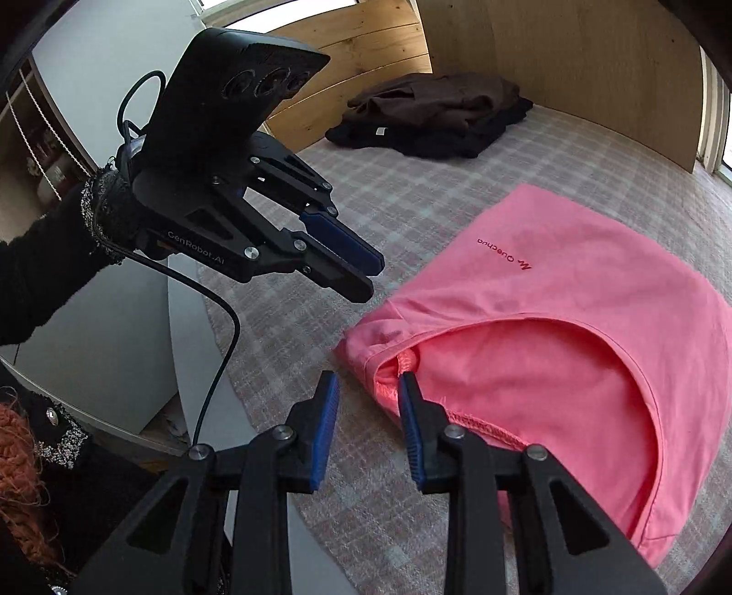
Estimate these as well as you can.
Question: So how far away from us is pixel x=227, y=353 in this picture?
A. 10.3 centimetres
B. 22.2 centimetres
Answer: B. 22.2 centimetres

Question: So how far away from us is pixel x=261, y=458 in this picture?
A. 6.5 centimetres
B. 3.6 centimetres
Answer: A. 6.5 centimetres

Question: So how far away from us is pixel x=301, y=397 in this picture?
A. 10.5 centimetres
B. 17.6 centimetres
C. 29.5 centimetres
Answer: B. 17.6 centimetres

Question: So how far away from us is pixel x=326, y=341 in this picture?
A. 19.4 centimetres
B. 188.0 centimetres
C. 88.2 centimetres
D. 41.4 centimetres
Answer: A. 19.4 centimetres

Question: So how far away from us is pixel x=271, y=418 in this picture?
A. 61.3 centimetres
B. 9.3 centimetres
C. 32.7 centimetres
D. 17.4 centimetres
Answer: D. 17.4 centimetres

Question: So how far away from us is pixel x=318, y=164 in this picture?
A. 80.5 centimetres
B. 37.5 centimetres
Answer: B. 37.5 centimetres

